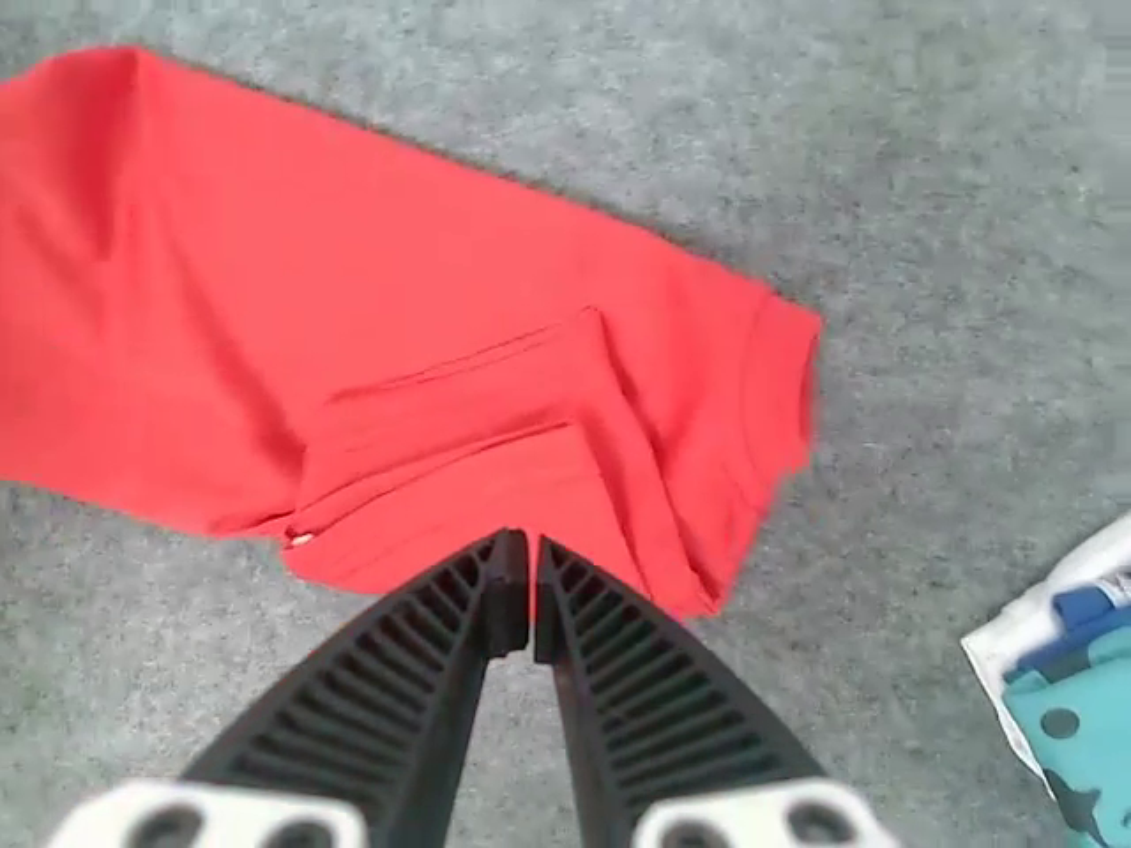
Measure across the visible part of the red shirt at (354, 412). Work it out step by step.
Real span ≈ 14.3 cm
Endpoints: (300, 575), (440, 158)
Span in the image = sqrt((440 - 300)^2 + (575 - 158)^2) = 440 px
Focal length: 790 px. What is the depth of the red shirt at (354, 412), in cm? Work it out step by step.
Depth = focal length * real span / span in the image = 790 * 14.3 / 440 = 25.7 cm
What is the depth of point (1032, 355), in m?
0.28
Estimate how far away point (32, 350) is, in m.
0.27
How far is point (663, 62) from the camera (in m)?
0.27
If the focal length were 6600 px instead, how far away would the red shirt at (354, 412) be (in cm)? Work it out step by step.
Depth = focal length * real span / span in the image = 6600 * 14.3 / 440 = 214.5 cm
